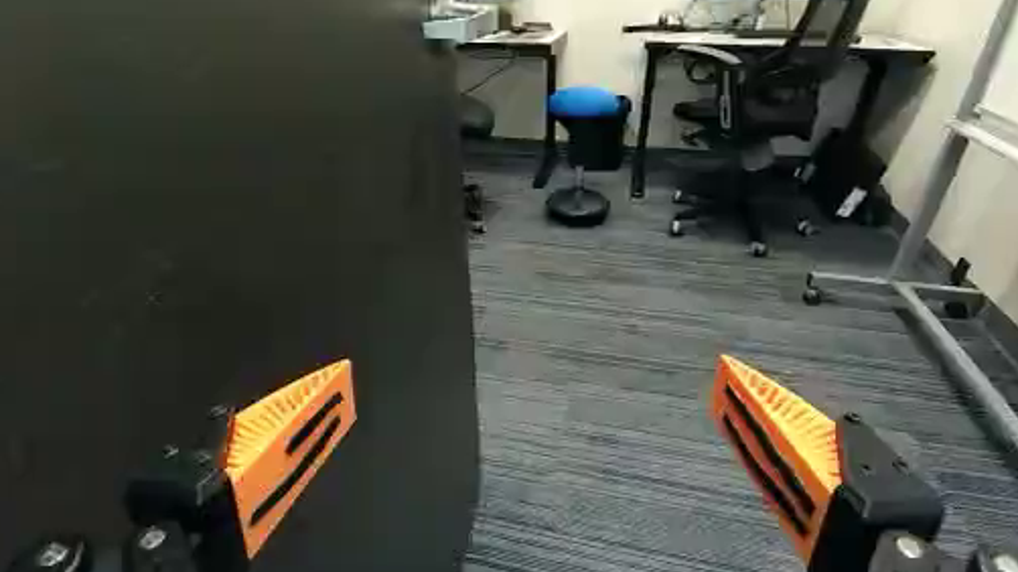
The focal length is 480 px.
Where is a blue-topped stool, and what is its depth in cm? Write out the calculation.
Position in the image: (591, 110)
Opposite edges: (572, 226), (591, 87)
Size in the image = sqrt((591 - 572)^2 + (226 - 87)^2) = 140 px
True size: about 61.6 cm
Distance = focal length * true size / size in the image = 480 * 61.6 / 140 = 211.2 cm
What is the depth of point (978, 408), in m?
1.290
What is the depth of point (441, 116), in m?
0.612
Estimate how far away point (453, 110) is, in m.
0.664
